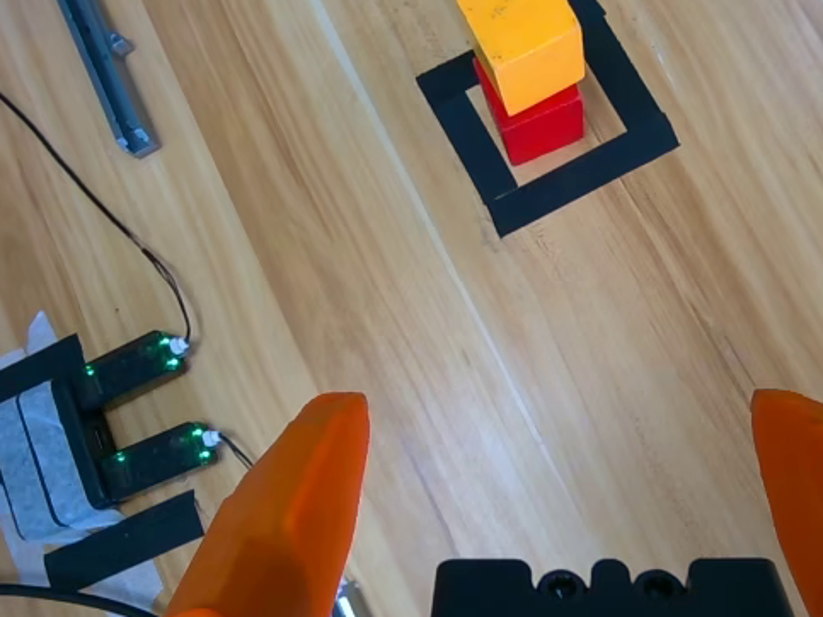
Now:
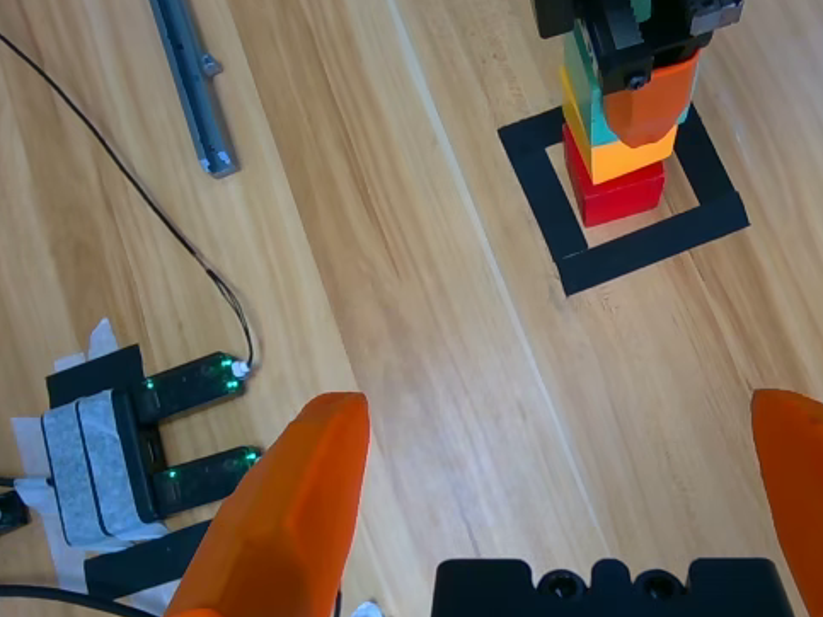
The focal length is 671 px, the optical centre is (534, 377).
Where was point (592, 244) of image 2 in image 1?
[521, 182]
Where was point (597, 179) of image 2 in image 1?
[512, 110]
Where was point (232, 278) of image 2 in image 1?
[165, 256]
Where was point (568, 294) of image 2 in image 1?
[501, 235]
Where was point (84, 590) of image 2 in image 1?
[46, 584]
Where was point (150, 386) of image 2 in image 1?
[91, 372]
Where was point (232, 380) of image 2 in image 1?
[172, 358]
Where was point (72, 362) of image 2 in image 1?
[12, 358]
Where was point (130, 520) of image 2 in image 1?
[81, 508]
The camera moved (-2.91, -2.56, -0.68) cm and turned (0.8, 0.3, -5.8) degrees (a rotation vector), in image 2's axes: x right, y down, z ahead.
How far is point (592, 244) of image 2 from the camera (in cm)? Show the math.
In image 1: (521, 182)
Lens distortion: small
With the camera's turn undone = (521, 182) rotated by (-0.8, -0.3, 5.8) degrees = (537, 192)
Shift in x = 537 − 592 = -55 px
Pixels from centre = 537 − 534 = 3 px
Depth = (focal length × move right − pixels from centre × move ahead) ÷ shift = (671 × (-2.91) − 3 × (-0.68)) ÷ (-55) = (-1952.61 − (-2.04)) ÷ (-55) = -1950.57 ÷ (-55) = 35.5 cm
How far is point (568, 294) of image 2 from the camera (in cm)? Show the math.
In image 1: (501, 235)
Lens distortion: small
With the camera's turn undone = (501, 235) rotated by (-0.8, -0.3, 5.8) degrees = (512, 242)
Shift in x = 512 − 568 = -56 px
Pixels from centre = 512 − 534 = -22 px
Depth = (focal length × move right − pixels from centre × move ahead) ÷ shift = (671 × (-2.91) − (-22) × (-0.68)) ÷ (-56) = (-1952.61 − 14.96) ÷ (-56) = -1967.57 ÷ (-56) = 35.1 cm
